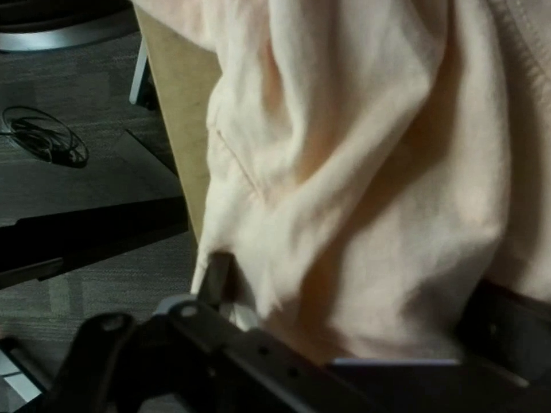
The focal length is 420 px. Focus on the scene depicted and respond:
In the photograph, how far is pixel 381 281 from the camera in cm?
11.0

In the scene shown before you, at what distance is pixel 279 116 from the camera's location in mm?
111

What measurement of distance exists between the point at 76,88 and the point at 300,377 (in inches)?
54.68

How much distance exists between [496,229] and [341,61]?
0.056 m

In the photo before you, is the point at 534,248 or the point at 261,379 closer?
the point at 261,379

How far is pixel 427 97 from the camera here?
101 millimetres

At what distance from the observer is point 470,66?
10.2 cm

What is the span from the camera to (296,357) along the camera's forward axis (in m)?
0.089

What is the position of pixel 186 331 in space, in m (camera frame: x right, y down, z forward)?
(-0.023, 0.032, 0.106)

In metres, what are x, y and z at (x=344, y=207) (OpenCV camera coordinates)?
(0.017, 0.000, 0.108)

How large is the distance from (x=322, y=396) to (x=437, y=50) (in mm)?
80

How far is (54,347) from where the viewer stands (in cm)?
135.9

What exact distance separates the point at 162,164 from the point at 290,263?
1.102 meters

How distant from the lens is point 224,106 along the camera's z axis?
0.117m

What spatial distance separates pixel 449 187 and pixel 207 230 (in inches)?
2.82

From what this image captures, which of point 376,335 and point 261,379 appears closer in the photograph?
point 261,379

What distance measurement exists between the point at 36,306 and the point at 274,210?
150.5cm

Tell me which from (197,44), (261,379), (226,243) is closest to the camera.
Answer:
(261,379)

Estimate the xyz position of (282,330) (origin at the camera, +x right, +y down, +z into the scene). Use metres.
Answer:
(0.002, 0.035, 0.120)

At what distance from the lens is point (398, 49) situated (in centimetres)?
9.9

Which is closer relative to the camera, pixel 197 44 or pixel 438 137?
pixel 438 137

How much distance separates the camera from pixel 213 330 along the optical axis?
0.103 meters

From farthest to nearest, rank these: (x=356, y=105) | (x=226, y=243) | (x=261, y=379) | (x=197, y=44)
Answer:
(x=197, y=44)
(x=226, y=243)
(x=356, y=105)
(x=261, y=379)
